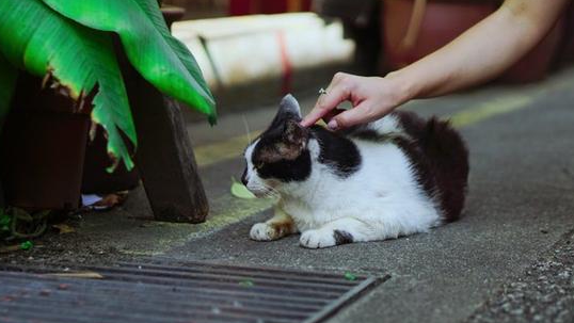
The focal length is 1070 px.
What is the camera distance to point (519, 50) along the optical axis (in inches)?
122

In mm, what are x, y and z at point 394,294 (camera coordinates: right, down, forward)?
(246, 306, 2463)

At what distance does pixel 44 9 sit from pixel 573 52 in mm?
6044

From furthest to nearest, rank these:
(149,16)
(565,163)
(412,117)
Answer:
(565,163)
(412,117)
(149,16)

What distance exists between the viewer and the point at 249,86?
5.56 m

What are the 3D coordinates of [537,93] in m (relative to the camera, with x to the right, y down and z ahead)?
(1.51, -0.41, 6.48)

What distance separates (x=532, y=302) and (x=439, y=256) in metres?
0.45

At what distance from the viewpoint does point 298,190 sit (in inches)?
117

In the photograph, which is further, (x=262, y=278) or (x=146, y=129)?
(x=146, y=129)

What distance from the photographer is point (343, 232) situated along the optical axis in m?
2.93

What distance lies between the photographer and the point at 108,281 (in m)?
2.59

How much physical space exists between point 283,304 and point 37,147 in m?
0.98

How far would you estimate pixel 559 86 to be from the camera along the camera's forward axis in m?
6.75

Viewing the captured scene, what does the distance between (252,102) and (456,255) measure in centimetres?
290

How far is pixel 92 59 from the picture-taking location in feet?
8.59

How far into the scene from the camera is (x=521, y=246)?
295 cm

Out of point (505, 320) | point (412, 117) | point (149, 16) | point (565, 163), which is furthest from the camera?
point (565, 163)

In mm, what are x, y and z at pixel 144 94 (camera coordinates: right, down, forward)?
(-412, -195, 3112)

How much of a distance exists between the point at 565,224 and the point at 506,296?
2.82ft

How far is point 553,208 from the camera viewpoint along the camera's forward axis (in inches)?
137

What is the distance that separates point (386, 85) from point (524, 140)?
2012mm

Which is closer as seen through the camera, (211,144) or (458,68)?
(458,68)

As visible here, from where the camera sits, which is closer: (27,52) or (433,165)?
(27,52)
